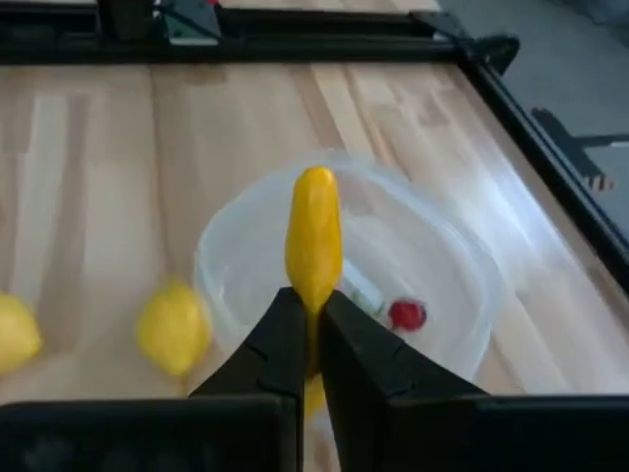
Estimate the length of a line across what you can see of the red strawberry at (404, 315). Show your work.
Real size ≈ 2.3 cm
Opposite edges: (389, 315), (426, 315)
Size in pixels = 426 - 389 = 37 px
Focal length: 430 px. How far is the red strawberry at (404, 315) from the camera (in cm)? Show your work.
Distance = focal length · real size / size in pixels = 430 · 2.3 / 37 = 26.7 cm
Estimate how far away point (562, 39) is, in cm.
249.4
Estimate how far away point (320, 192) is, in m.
0.10
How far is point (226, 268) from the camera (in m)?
0.28
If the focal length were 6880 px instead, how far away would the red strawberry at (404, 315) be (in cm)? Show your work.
Distance = focal length · real size / size in pixels = 6880 · 2.3 / 37 = 427.7 cm
